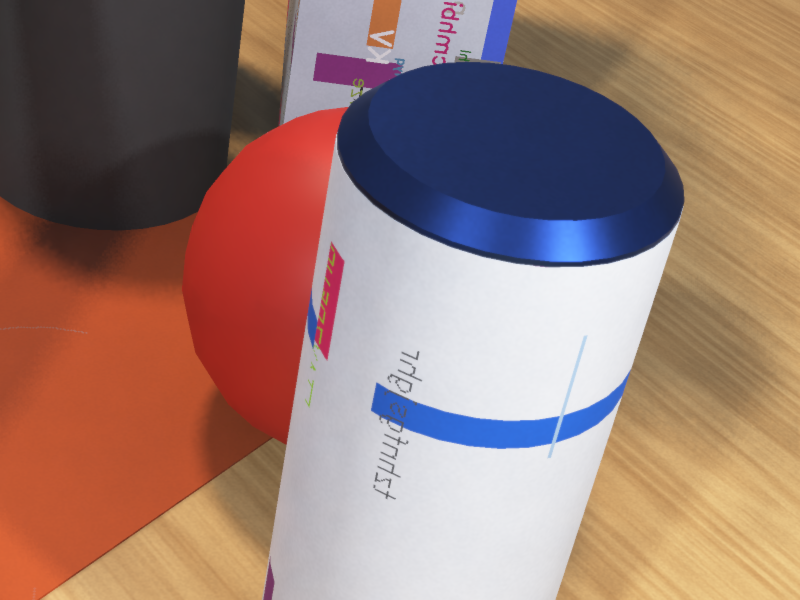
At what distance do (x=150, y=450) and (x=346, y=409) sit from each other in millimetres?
130

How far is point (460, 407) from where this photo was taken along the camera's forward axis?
8.71 inches

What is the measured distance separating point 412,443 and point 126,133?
0.200 meters

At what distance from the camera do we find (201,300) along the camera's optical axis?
0.328m

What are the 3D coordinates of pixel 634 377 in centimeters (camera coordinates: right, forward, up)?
(6.3, 40.4, -2.1)

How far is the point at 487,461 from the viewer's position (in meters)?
0.227

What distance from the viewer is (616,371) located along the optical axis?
22.9cm

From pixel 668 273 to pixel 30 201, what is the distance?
18.6 centimetres

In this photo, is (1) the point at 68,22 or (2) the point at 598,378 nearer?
(2) the point at 598,378

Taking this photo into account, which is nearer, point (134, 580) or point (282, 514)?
point (282, 514)

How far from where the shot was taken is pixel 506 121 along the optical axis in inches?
8.94

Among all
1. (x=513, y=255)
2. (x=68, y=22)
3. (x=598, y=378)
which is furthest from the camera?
(x=68, y=22)

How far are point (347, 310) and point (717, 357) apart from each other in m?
0.217

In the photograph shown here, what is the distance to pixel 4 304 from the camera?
38.5 cm

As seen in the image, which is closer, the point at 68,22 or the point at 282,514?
the point at 282,514

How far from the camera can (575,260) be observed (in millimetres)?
207

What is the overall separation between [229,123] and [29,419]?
119 mm

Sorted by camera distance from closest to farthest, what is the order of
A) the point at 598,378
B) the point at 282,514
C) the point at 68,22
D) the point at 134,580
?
the point at 598,378 → the point at 282,514 → the point at 134,580 → the point at 68,22

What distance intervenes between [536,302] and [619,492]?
6.57 inches

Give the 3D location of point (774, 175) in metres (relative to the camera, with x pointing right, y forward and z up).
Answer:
(0.126, 0.507, 0.042)

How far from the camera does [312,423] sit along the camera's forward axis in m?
0.242

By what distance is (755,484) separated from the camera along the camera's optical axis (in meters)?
0.377

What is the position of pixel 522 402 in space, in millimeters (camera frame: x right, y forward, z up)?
(18, 221, -15)
